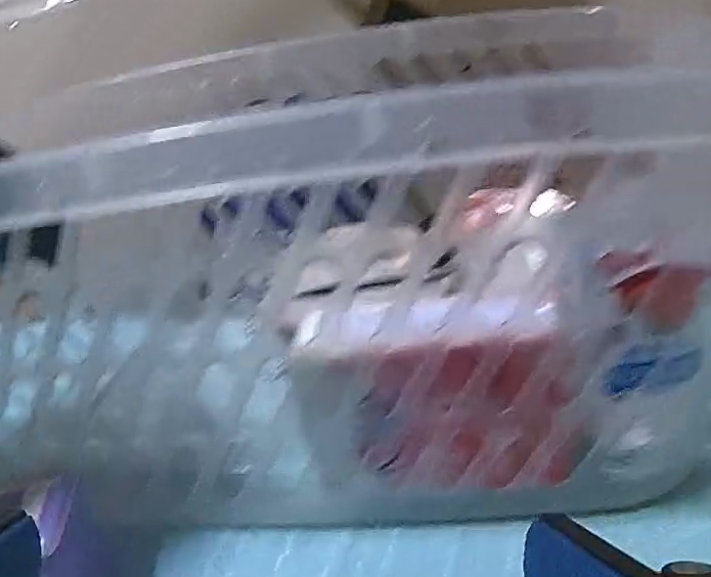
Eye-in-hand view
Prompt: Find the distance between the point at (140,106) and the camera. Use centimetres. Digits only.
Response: 32.8

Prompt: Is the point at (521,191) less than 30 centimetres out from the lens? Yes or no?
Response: yes

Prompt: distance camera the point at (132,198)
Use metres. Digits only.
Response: 0.166

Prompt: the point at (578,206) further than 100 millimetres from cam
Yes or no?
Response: yes

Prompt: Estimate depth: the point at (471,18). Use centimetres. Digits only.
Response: 30.5

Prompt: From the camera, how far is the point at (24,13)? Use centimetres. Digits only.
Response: 94.3

